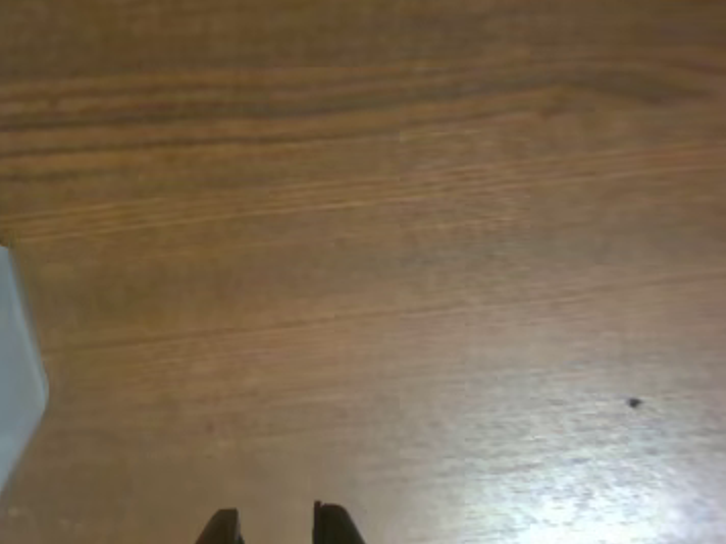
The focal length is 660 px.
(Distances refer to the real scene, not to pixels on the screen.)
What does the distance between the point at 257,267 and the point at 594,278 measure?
13.9 cm

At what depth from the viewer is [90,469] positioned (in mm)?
249

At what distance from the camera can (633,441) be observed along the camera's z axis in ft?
0.975

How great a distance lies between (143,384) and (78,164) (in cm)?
8.9

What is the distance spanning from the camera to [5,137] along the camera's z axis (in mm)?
236

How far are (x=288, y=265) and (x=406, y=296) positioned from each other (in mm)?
49

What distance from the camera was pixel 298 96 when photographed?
25.9 centimetres

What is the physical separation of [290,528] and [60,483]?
0.096 m

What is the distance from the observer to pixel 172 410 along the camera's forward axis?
0.836ft

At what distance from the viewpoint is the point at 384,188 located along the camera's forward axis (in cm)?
26.8

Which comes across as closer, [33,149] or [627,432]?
[33,149]

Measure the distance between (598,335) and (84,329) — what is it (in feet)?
0.688

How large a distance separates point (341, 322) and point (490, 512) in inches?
4.10

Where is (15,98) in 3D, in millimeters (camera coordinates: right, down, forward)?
(-131, -66, 236)

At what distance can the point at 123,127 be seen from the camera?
0.245 meters

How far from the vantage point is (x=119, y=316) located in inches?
9.77

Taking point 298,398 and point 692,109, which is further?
point 692,109

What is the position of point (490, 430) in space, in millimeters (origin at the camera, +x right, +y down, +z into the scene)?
(52, 66, 283)

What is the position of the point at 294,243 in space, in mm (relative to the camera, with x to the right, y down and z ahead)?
(-28, -11, 261)

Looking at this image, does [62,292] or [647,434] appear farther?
[647,434]

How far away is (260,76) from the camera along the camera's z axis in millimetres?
255
